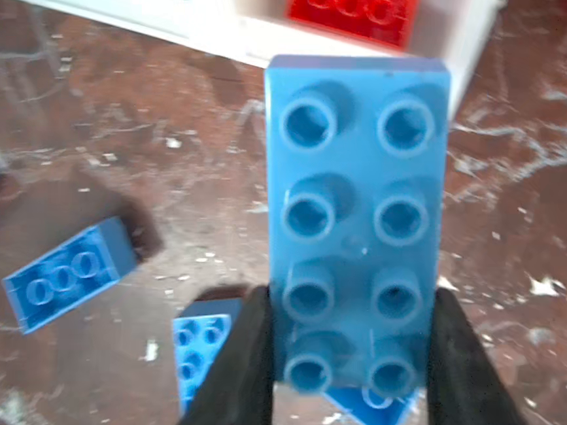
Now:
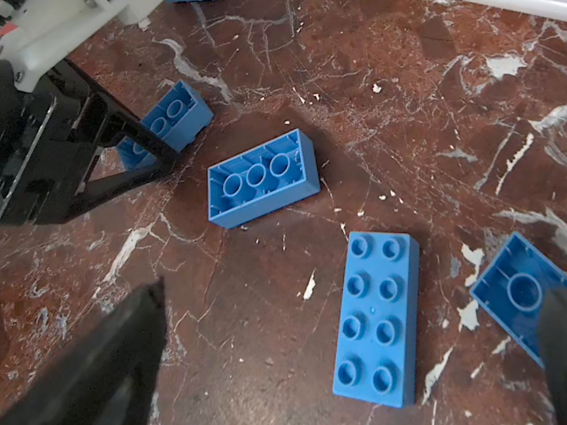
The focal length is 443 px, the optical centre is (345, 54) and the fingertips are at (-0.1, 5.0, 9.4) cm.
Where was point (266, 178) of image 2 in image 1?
[75, 281]
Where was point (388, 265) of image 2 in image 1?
[210, 350]
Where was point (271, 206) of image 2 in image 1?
[88, 298]
